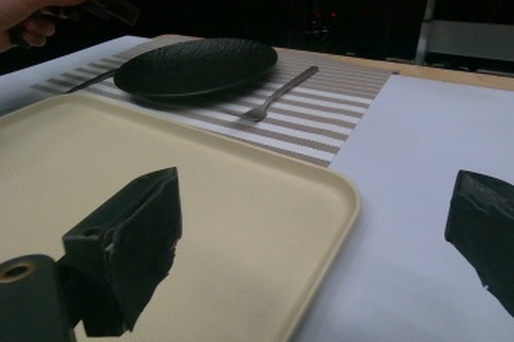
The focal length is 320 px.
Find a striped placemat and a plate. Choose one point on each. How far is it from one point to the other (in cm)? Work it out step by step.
Striped placemat: pixel (314, 115), depth ≈ 32.7 cm
Plate: pixel (196, 67), depth ≈ 43.5 cm
Offset in the image plane ≈ 17.5 cm
Depth offset = 43.5 − 32.7 = 10.8 cm
Distance = √(offset in the image plane² + depth offset²) = √(17.5² + 10.8²) = 20.6 cm
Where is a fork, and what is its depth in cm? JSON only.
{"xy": [254, 115], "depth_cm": 33.1}
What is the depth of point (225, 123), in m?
0.323
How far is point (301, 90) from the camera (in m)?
0.375
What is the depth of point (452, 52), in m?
1.507
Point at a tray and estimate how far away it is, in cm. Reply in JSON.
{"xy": [270, 207], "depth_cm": 22.0}
